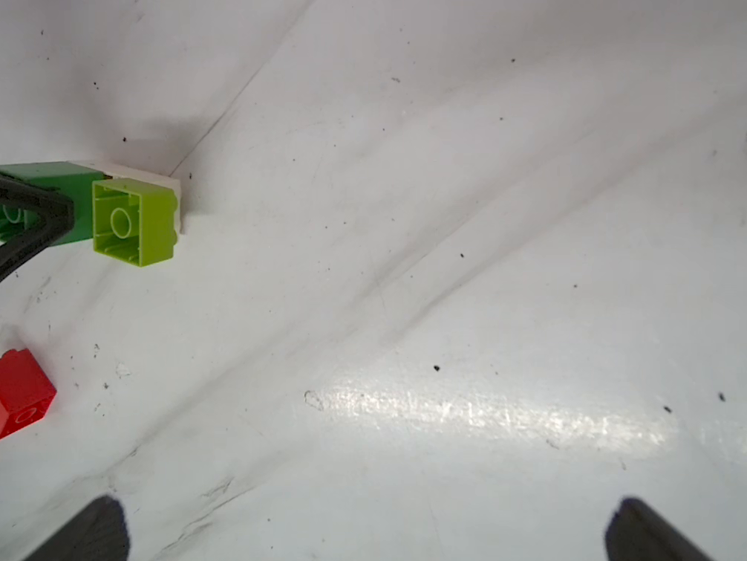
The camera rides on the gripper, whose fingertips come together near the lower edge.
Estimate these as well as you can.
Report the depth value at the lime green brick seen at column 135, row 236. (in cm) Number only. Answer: 22.7
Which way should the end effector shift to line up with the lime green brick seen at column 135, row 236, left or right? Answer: left
